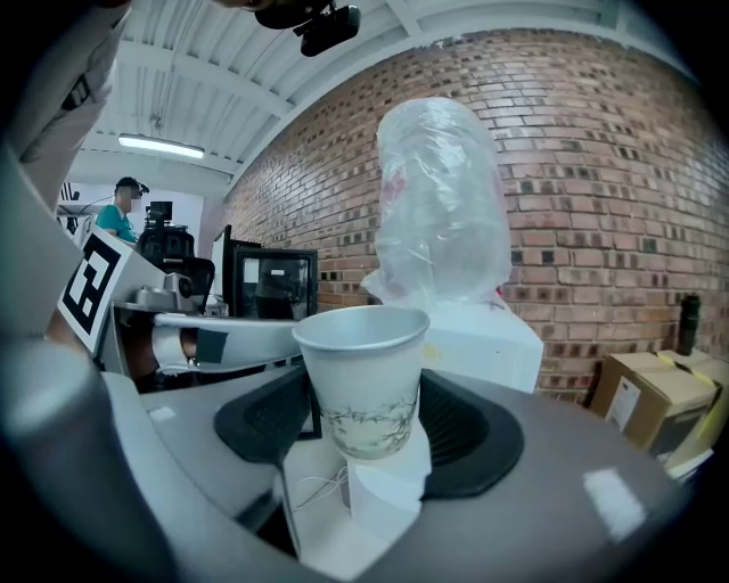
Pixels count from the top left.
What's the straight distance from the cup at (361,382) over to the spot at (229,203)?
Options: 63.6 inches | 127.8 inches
127.8 inches
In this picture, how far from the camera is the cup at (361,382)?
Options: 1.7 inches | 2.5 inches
2.5 inches
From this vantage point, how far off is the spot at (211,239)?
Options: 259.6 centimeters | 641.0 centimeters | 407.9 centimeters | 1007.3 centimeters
259.6 centimeters
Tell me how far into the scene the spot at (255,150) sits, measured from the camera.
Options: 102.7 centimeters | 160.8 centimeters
160.8 centimeters
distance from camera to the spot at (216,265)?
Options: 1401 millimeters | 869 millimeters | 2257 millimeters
869 millimeters
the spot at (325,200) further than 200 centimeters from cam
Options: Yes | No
No
